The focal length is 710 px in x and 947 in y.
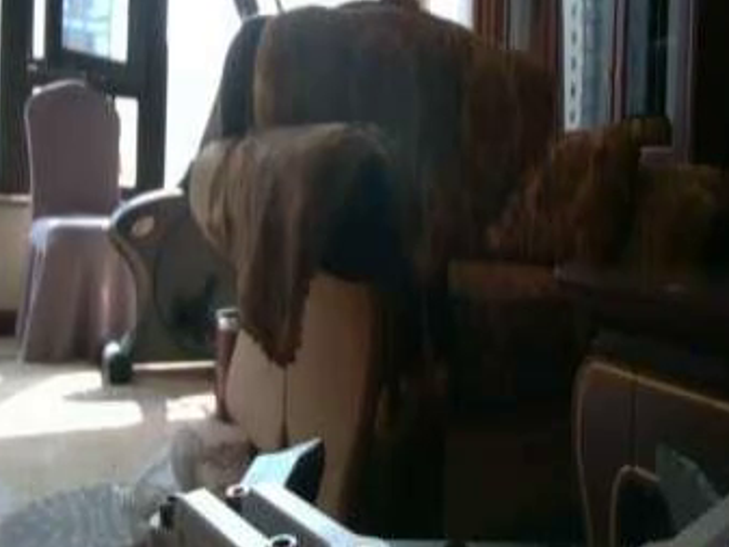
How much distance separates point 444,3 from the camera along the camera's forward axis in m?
4.124

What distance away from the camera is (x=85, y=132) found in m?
3.405

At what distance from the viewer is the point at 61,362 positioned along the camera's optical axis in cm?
294.1

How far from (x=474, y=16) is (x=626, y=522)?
137.63 inches

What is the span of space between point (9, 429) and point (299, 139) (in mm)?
1329

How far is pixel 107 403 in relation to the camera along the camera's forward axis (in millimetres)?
2428

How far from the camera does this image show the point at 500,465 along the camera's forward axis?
4.588ft

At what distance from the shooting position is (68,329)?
117.98 inches

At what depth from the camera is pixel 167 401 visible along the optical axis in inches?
97.58

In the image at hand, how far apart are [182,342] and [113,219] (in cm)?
43.8

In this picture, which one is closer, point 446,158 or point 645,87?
point 446,158

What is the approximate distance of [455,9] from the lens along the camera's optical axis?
413.0cm

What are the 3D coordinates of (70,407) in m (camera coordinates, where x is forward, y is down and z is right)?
(2.386, 0.315, -0.919)

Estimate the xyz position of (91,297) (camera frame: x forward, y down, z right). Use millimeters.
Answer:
(3024, 67, -1088)

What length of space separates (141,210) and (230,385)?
36.22 inches

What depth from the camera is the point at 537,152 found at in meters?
2.105

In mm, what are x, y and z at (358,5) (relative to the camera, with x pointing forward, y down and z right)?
(1970, -565, -14)

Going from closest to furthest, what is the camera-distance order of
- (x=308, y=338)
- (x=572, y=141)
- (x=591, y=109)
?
1. (x=308, y=338)
2. (x=572, y=141)
3. (x=591, y=109)

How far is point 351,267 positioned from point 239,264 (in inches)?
14.24

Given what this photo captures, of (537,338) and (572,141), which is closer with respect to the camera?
(537,338)

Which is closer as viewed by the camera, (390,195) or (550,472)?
(390,195)

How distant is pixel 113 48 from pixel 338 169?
2.772 m

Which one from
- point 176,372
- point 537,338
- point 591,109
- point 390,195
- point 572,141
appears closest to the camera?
point 390,195
